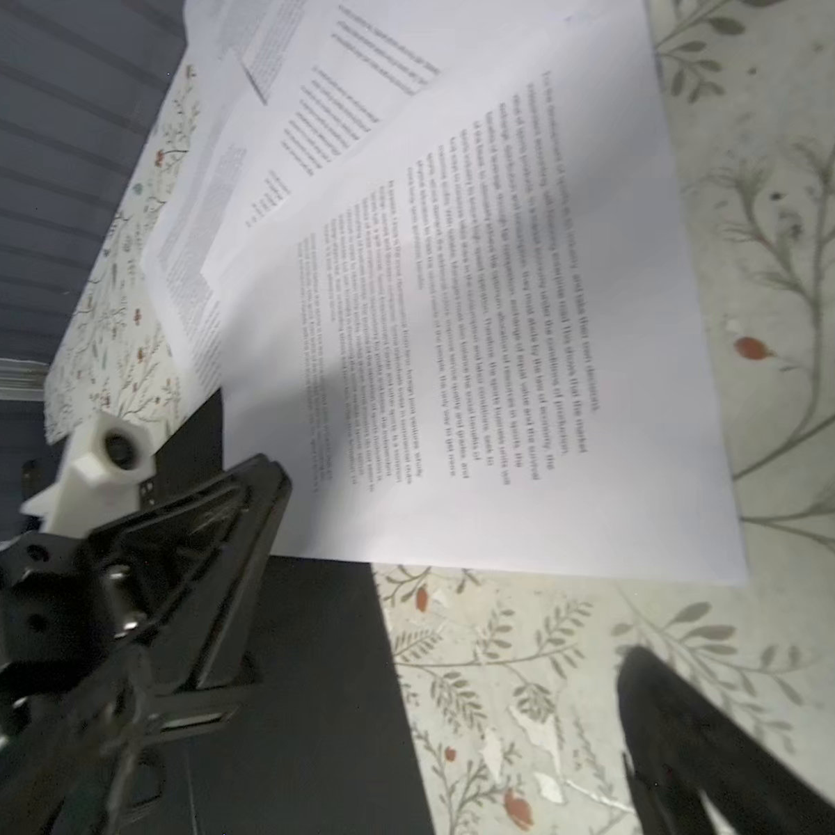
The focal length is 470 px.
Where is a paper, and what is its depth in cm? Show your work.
Pixel: (468, 375)
Edges: (412, 99), (496, 569)
Apparent span = √((496 - 412)² + (569 - 99)²) = 477 px
Real span ≈ 20.9 cm
Depth = focal length × real span / apparent span = 470 × 20.9 / 477 = 20.6 cm
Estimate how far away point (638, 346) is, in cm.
15.7
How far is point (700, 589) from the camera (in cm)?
14.3
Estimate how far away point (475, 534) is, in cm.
19.8
